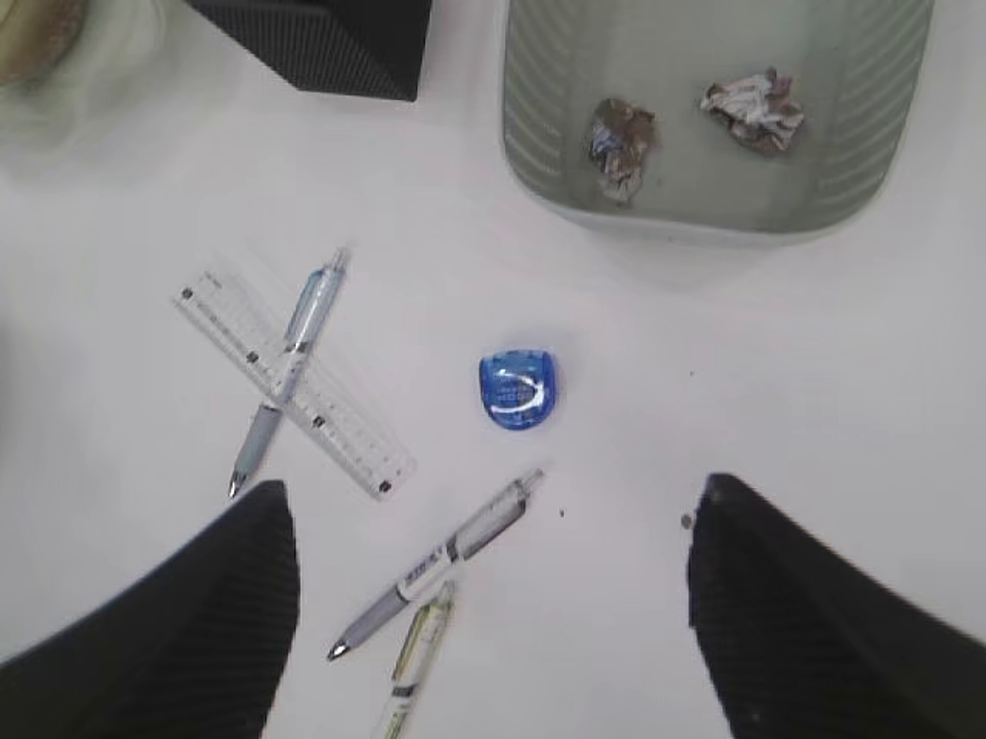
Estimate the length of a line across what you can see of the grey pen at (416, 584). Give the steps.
Actual span ≈ 14.7 cm
Opposite edges: (330, 659), (542, 476)
Span in pixels = √((542 − 330)² + (659 − 476)²) = 280 px
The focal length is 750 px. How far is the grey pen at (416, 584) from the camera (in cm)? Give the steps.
Distance from the camera = focal length × actual span ÷ span in pixels = 750 × 14.7 ÷ 280 = 39.4 cm
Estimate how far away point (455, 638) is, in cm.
39.1
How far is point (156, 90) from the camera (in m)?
0.444
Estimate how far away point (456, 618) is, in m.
0.391
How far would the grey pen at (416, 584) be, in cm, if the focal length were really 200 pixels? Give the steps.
Distance from the camera = focal length × actual span ÷ span in pixels = 200 × 14.7 ÷ 280 = 10.5 cm
